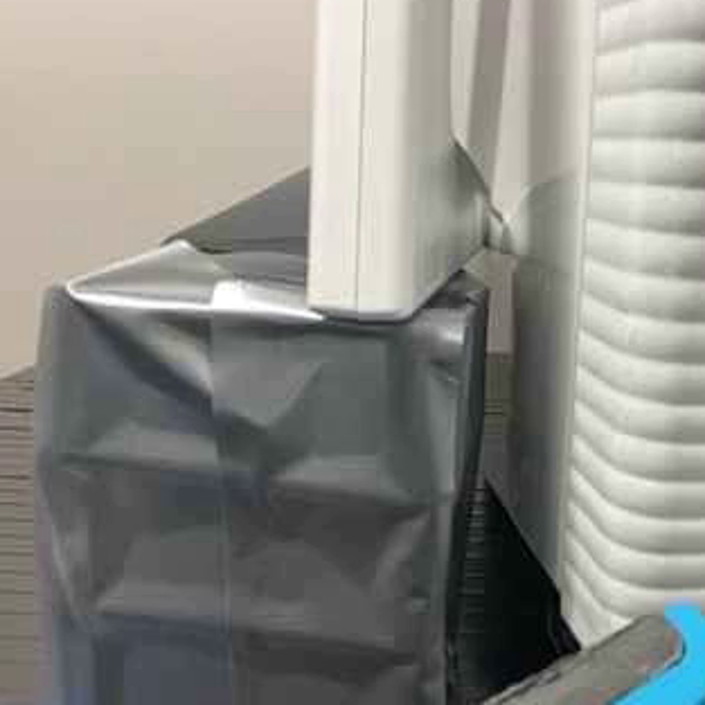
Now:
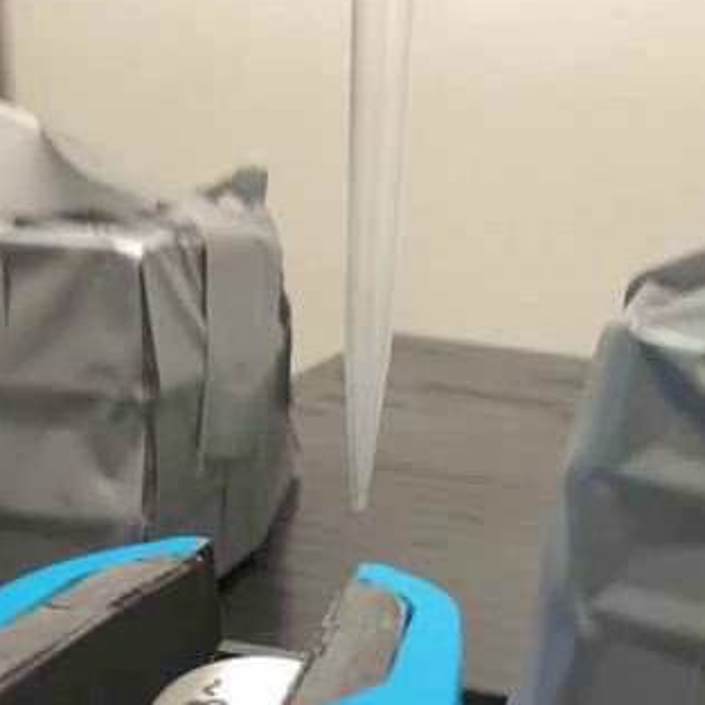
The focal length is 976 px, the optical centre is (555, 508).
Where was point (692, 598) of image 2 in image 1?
[205, 582]
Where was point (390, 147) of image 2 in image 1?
out of view
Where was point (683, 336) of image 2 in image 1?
[128, 296]
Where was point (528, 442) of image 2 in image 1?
hidden
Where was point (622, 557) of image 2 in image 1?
[119, 547]
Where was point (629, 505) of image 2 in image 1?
[112, 489]
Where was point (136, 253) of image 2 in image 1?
out of view
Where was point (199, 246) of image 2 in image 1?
out of view
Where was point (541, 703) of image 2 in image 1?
out of view
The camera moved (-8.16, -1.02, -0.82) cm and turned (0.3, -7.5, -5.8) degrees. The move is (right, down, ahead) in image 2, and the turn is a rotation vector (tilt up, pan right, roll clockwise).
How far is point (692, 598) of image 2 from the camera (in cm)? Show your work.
Match in image 1: (205, 582)
Lens distortion: small
Corrected for the turn = (205, 582) rotated by (-0.3, 7.5, 5.8) degrees = (338, 556)
Disparity in x = 338 - 692 = -354 px
Pixels from centre = 338 - 555 = -217 px
Depth = (focal length * move right - pixels from centre * move ahead) / disparity = (976 * (-8.16) - (-217) * (-0.82)) / (-354) = (-7964.16 - 177.94) / (-354) = -8142.1 / (-354) = 23.0 cm
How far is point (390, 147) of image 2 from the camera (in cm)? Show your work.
Match in image 1: out of view, so can't triangulate
Estimated depth: about 21.8 cm
